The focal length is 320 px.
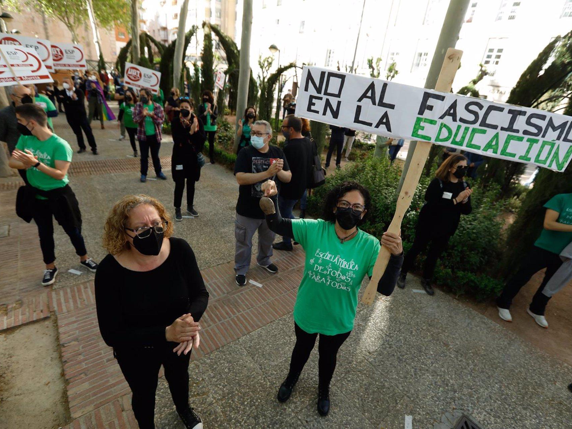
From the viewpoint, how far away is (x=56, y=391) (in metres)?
2.70

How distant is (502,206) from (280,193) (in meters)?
4.74

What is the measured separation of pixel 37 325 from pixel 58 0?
108 feet

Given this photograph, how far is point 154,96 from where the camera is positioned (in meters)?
11.4

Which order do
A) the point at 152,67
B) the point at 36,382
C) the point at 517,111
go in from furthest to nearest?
the point at 152,67 → the point at 36,382 → the point at 517,111

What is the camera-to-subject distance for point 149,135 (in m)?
6.86

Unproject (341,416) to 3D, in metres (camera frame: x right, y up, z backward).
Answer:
(0.47, -1.71, -2.67)

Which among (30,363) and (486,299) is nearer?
(30,363)

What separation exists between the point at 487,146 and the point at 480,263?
356 centimetres

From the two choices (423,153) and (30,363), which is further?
(30,363)

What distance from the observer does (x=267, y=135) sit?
3657 mm

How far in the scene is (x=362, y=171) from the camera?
6832 mm

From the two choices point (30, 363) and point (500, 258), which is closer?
point (30, 363)

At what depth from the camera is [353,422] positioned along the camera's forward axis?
2.64m

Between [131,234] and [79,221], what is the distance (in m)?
2.53

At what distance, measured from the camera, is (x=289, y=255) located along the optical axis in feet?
16.7

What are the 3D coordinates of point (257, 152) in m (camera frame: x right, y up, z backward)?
(-0.33, 0.72, -3.72)

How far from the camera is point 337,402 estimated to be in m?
2.79

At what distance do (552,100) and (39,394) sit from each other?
823 centimetres

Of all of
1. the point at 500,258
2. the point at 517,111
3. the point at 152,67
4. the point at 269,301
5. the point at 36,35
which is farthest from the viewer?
the point at 36,35

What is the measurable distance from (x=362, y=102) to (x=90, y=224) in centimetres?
505

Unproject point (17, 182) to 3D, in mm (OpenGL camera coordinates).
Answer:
(-5646, 664, -6806)

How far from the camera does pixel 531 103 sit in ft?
18.6
